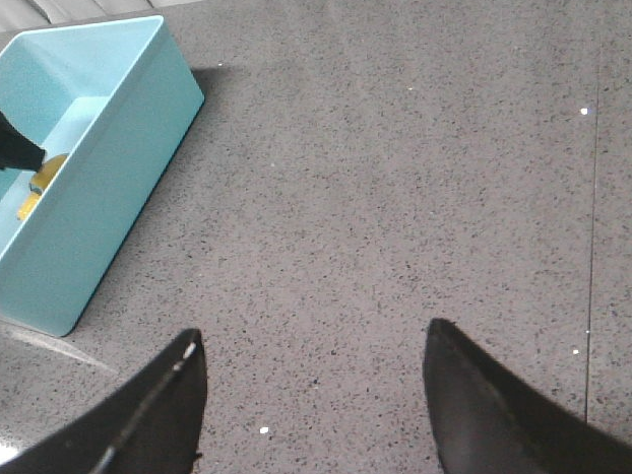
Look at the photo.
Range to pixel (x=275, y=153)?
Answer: 489 millimeters
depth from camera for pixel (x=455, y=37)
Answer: 492 millimeters
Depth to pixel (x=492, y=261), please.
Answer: 357 millimeters
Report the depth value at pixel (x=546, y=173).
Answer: 380 millimeters
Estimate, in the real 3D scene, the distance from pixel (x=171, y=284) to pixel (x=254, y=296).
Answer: 86 millimeters
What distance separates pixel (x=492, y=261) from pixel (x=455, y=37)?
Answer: 254 millimeters
